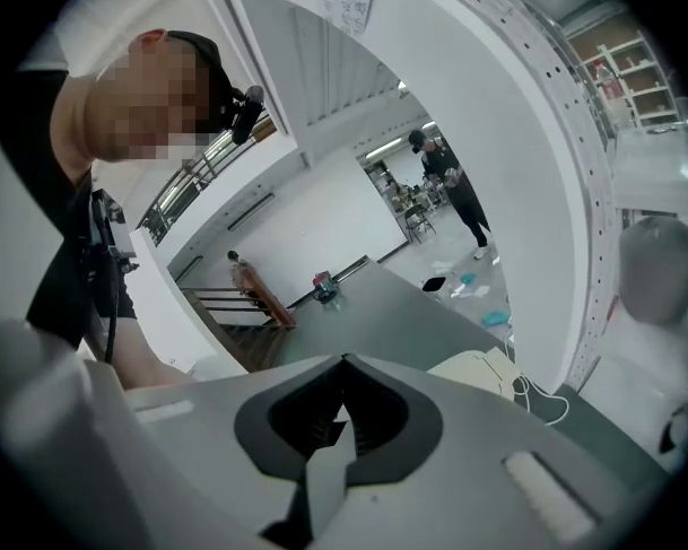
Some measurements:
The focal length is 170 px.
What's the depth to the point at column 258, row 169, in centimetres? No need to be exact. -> 231 centimetres.
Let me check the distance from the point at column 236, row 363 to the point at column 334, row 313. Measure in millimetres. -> 1374 millimetres.
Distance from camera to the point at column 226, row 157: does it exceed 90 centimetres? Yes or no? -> Yes.
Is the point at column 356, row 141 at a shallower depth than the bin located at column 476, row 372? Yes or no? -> No.
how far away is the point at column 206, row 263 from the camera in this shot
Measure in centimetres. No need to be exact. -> 342 centimetres.
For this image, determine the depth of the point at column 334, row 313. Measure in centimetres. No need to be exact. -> 238 centimetres.
